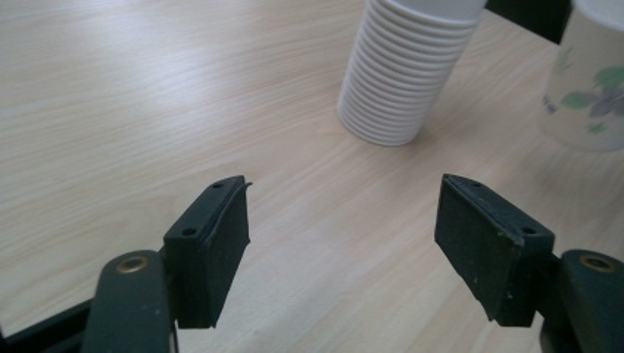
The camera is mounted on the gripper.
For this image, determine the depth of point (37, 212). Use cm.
17.3 cm

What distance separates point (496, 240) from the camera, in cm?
6.5 cm

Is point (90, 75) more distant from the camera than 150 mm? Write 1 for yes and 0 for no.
1

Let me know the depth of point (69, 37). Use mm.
276 mm

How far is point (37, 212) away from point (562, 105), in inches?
12.9 in

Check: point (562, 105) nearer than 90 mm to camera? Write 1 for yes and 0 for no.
0

